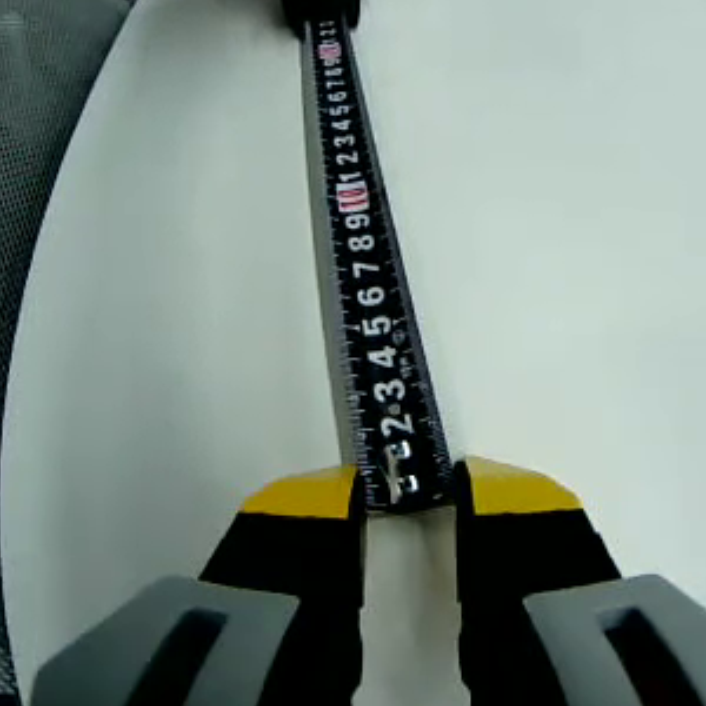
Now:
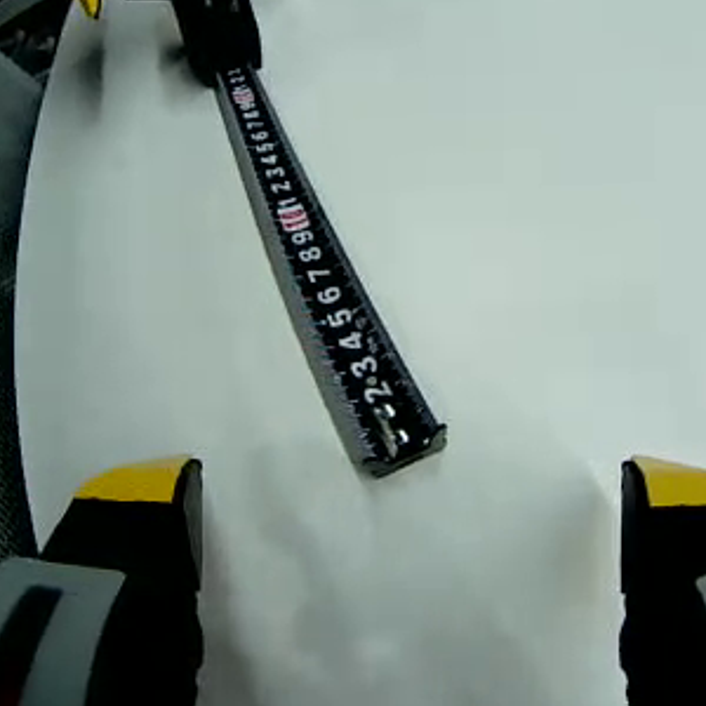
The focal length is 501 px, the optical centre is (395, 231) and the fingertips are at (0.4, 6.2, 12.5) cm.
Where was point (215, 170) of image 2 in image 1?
[281, 126]
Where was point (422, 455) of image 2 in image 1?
[429, 508]
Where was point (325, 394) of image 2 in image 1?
[339, 405]
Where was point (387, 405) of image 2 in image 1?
[403, 443]
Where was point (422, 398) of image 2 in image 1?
[444, 444]
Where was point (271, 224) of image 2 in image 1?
[325, 200]
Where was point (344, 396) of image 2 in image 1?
[358, 420]
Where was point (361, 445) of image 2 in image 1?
[361, 482]
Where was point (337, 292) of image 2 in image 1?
[380, 295]
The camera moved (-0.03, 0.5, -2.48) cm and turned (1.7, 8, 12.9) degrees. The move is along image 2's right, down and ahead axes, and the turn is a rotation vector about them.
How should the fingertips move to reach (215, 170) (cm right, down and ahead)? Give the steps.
Match in image 1: (281, 126)
Lens distortion: too large to triangulate
Depth by eye ≈ 23.4 cm
Right of the camera ≈ -8.9 cm
Down from the camera ≈ -3.0 cm
Offset = (right, down, depth) - fingertips = (-8.9, -3.0, 23.4) - (0.4, 6.2, 12.5) = (-9.3, -9.2, 10.9) cm
Between the fingers? no
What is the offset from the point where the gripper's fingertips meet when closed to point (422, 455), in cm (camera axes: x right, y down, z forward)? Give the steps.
Match in image 1: (429, 508)
Lens distortion: too large to triangulate
Depth by eye ≈ 14.0 cm
Right of the camera ≈ 0.8 cm
Down from the camera ≈ 6.7 cm
Offset = (right, down, depth) - fingertips = (0.8, 6.7, 14.0) - (0.4, 6.2, 12.5) = (0.4, 0.5, 1.5) cm
Between the fingers? maybe
